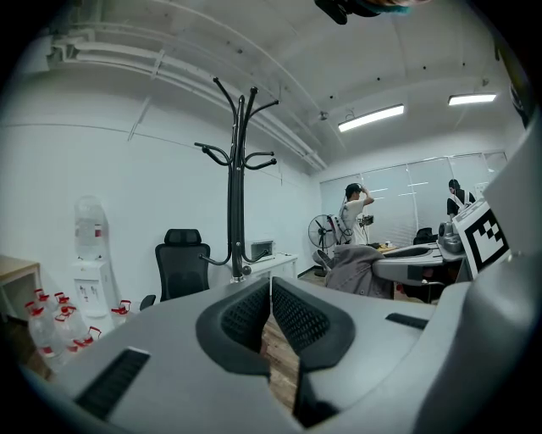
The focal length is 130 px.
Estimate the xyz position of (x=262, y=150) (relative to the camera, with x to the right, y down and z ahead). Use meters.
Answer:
(-0.165, -1.320, 2.423)

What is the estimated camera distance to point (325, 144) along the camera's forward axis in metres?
3.578

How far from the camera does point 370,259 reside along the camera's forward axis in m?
0.156

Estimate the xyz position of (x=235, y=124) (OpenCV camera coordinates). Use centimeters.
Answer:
(-13.7, -36.5, 43.9)

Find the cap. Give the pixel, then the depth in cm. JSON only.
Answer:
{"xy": [356, 270], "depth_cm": 15.9}

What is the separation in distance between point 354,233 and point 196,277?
214.0cm

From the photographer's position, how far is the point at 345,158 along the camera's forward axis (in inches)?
125.58

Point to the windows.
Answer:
(392, 215)

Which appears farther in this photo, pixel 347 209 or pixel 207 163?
pixel 347 209

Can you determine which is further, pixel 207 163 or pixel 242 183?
pixel 207 163

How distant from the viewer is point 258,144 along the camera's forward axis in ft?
7.763

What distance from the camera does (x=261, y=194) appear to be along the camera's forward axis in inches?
89.40

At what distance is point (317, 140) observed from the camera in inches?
118.66

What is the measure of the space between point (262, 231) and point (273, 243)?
58.7 cm

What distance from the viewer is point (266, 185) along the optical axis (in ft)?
7.841

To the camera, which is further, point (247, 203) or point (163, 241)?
point (247, 203)

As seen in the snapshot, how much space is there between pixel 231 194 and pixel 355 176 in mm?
3653

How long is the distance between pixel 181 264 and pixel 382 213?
3.876 m

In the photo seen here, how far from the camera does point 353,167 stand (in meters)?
3.028
